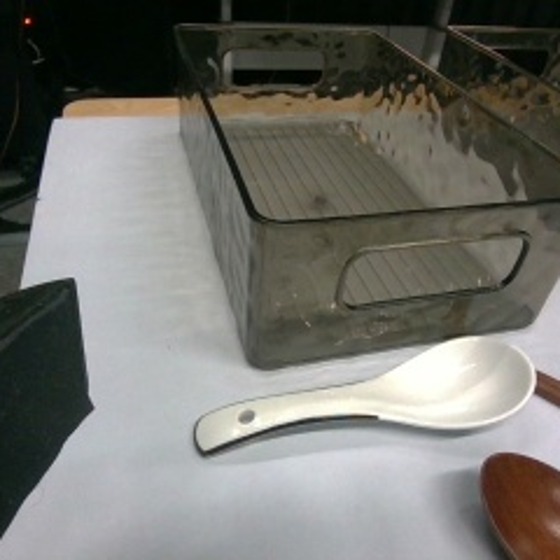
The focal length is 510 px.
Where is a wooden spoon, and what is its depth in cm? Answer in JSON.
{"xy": [554, 521], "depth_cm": 16.1}
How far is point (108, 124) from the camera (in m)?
0.402
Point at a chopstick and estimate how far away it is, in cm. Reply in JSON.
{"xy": [554, 390], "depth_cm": 21.9}
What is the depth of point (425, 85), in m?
0.332
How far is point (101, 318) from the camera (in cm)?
23.8
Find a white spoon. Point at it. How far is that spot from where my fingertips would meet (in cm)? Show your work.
Where the fingertips would meet: pixel (328, 314), depth ≈ 11.4 cm
White spoon: pixel (460, 386), depth ≈ 21.0 cm
Forward = object depth - fingertip depth = 21.0 - 11.4 = 9.6 cm
Right of the fingertips ≈ 6.3 cm
Down from the fingertips ≈ 3.6 cm
Distance = √(forward² + right² + down²) = √(9.6² + 6.3² + 3.6²) = 12.0 cm
